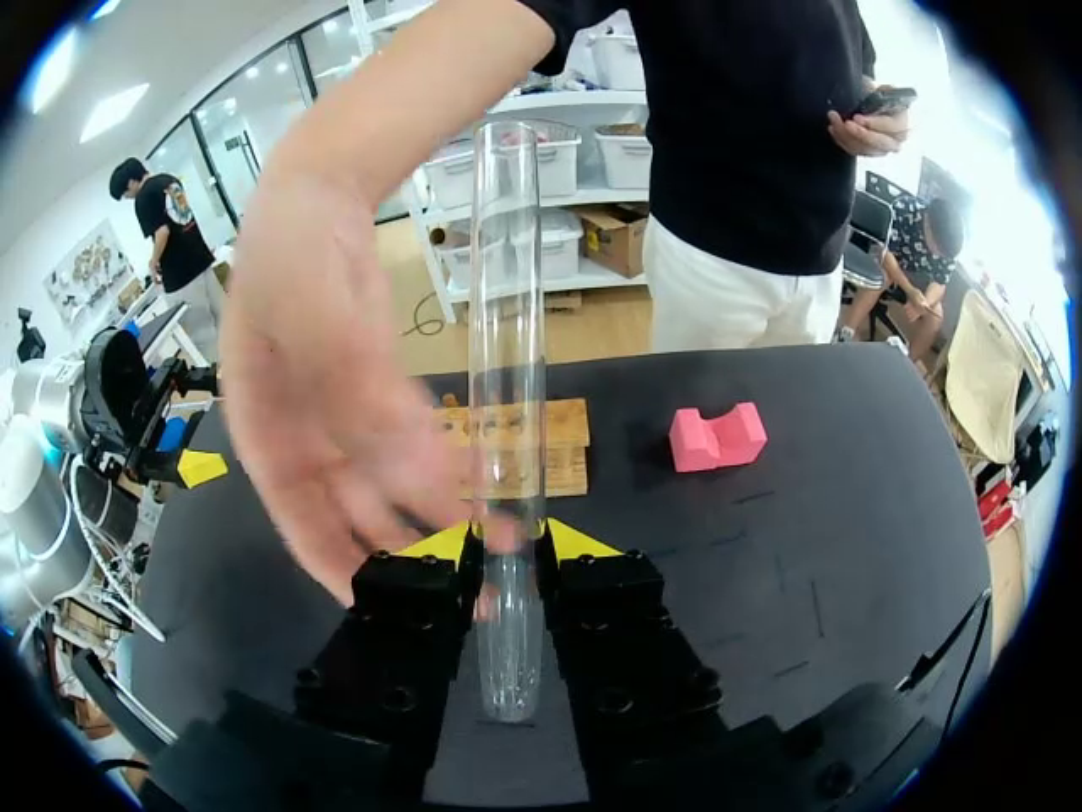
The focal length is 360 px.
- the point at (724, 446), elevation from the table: 1.8cm
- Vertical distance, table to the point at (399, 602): 20.4cm
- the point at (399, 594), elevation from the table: 20.5cm
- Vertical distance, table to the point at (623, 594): 19.6cm
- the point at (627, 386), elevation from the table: 0.0cm
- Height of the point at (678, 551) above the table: 0.0cm
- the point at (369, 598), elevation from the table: 20.5cm
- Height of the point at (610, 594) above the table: 19.7cm
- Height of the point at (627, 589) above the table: 19.7cm
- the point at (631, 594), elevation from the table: 19.6cm
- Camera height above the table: 28.0cm
